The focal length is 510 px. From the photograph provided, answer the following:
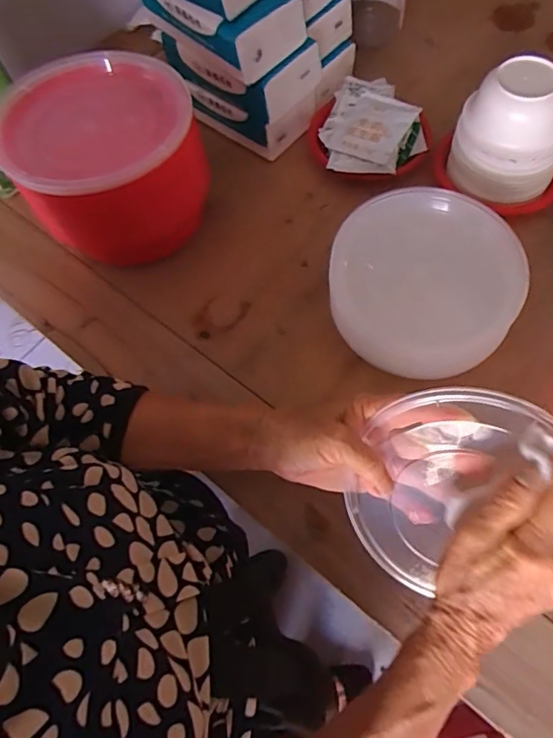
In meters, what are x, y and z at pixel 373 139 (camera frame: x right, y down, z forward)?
(0.111, -0.265, 0.550)

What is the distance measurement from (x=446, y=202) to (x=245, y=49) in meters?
0.241

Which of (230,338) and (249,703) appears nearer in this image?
(249,703)

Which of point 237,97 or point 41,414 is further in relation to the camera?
point 237,97

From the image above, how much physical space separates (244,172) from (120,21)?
1.187 ft

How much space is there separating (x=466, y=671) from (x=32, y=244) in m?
0.569

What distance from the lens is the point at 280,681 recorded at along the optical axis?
441 mm

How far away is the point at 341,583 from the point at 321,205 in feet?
1.268

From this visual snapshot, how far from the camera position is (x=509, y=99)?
0.433 metres

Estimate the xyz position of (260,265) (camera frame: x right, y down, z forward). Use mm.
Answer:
(-15, -112, 537)

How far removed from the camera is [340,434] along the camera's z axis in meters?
0.344

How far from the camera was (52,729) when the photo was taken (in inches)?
8.91

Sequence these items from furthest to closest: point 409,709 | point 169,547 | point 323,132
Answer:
point 323,132
point 169,547
point 409,709

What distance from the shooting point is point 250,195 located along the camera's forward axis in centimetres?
57.7

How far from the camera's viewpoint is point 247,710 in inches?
15.76

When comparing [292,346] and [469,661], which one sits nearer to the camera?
[469,661]

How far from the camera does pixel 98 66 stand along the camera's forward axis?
1.641ft

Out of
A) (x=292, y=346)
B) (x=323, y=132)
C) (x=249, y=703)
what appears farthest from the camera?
(x=323, y=132)

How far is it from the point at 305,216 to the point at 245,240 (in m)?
0.073

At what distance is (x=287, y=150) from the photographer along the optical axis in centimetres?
59.6

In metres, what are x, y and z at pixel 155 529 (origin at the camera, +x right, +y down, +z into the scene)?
(-0.079, 0.105, 0.368)

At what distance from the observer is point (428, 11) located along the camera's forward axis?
73.9 cm

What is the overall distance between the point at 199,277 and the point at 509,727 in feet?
1.508
